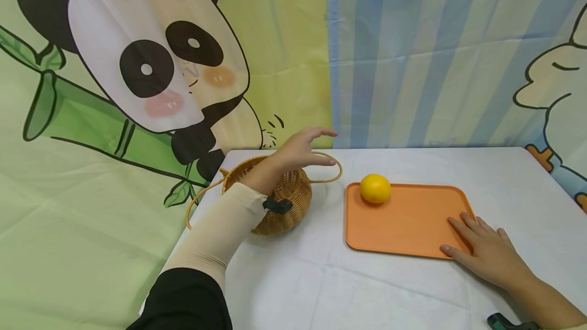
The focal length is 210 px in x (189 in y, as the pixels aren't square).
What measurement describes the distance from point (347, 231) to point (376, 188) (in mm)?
142

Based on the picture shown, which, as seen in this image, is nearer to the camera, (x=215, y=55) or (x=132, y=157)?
(x=132, y=157)

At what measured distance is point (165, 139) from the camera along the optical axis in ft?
2.015

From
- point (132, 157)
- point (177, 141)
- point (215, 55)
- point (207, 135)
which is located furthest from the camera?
point (207, 135)

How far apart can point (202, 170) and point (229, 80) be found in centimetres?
34.1

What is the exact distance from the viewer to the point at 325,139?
783 millimetres

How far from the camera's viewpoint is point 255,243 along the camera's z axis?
0.559 m

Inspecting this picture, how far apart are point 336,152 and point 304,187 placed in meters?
0.300

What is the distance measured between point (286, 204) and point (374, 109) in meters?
0.426

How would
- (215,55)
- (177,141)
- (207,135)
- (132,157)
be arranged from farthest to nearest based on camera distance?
1. (207,135)
2. (177,141)
3. (215,55)
4. (132,157)

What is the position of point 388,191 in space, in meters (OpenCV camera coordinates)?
(0.243, 0.075, 0.564)

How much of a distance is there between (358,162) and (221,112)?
0.498m

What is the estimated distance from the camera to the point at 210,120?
733mm

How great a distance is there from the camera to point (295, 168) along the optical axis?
0.431 m

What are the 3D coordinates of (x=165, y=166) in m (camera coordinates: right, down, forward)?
(-0.365, 0.004, 0.600)

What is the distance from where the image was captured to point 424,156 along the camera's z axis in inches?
26.61

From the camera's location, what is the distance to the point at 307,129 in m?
0.471

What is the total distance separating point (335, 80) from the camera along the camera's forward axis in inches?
23.20

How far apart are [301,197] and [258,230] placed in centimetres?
13.3

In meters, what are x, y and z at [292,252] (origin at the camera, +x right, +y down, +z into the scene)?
(-0.007, 0.238, 0.528)

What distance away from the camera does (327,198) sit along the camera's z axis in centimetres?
62.2

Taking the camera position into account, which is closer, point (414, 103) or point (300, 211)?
point (300, 211)

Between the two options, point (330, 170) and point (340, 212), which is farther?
point (330, 170)
